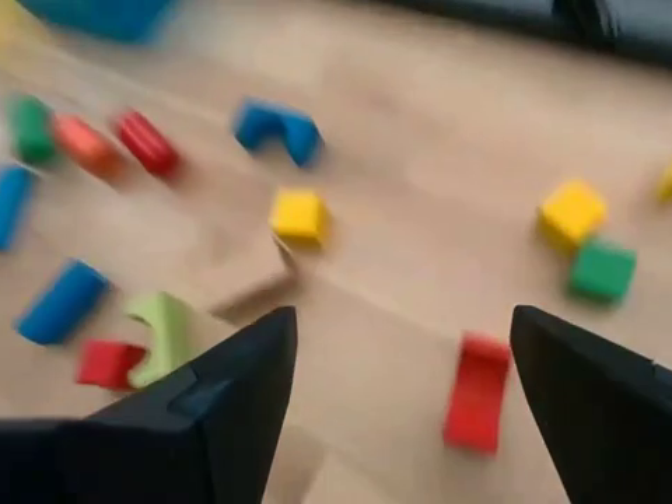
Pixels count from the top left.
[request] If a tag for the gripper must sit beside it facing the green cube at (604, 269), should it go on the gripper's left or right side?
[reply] Right.
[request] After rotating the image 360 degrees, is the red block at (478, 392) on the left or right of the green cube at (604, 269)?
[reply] Left.
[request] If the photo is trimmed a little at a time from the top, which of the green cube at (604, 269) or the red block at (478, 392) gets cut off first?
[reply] The green cube.
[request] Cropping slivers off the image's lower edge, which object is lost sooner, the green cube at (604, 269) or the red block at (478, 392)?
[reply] The red block.
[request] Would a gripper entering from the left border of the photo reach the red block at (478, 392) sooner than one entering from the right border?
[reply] No.
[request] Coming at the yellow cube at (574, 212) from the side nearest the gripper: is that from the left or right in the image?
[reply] Left.
